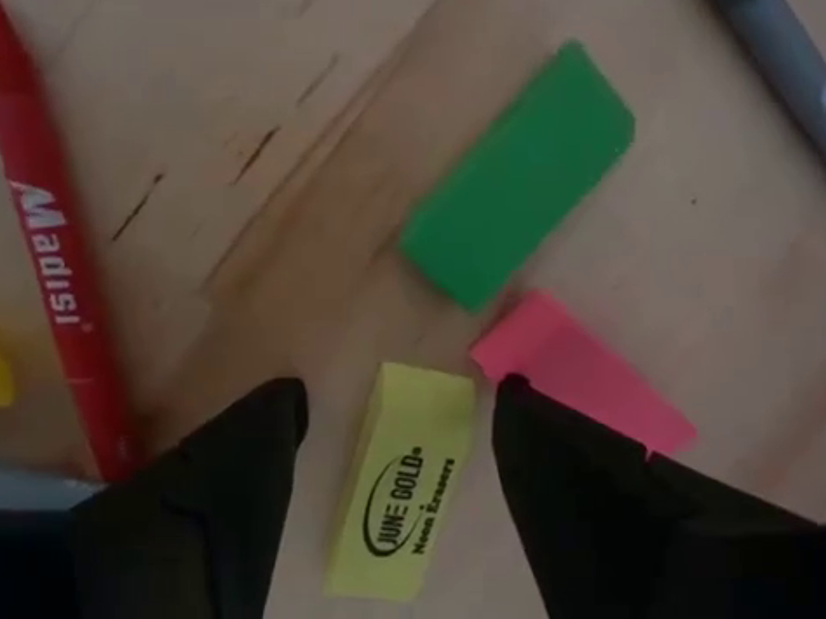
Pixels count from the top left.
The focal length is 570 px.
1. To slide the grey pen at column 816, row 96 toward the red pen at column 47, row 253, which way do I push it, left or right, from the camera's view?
left
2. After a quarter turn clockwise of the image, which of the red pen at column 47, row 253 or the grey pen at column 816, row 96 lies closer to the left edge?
the red pen
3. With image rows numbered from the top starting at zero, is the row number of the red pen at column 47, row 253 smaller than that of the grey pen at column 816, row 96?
no
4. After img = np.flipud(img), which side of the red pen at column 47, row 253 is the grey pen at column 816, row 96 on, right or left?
right
